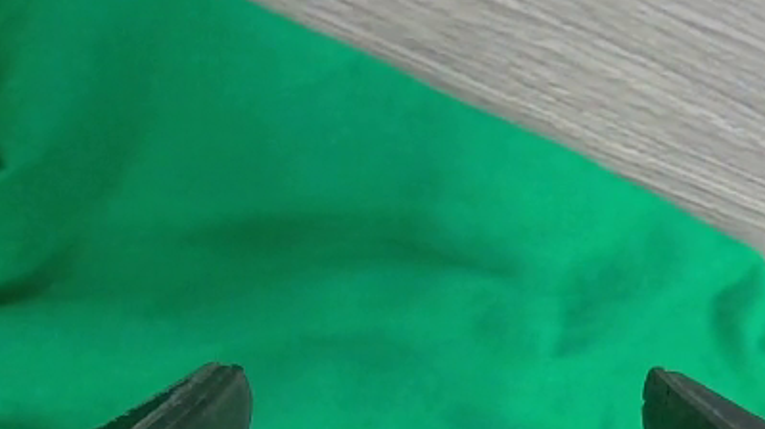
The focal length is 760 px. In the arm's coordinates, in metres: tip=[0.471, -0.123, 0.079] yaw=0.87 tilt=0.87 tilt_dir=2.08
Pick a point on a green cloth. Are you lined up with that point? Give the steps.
Green cloth: at (125, 179)
Spot straight below the gripper: (363, 349)
Gap right in the picture: about -0.057 m
Gap up in the picture: about 0.045 m
Picture right, in the arm's axes = (cos(yaw), sin(yaw)) = (cos(0.87), sin(0.87)) = (0.645, 0.764)
Picture up, in the arm's axes = (-sin(yaw), cos(yaw)) = (-0.764, 0.645)
Move = gap right * picture right + gap up * picture up = -0.057 * (0.645, 0.764) + 0.045 * (-0.764, 0.645) = (-0.071, -0.015) m
Target = tip + move = (0.471, -0.123) + (-0.071, -0.015) = (0.400, -0.138) m
Length of the move = sqrt((-0.071)^2 + (-0.015)^2) = 0.073 m
Lined up (within 0.02 m)? 0.073 >= 0.02, so no
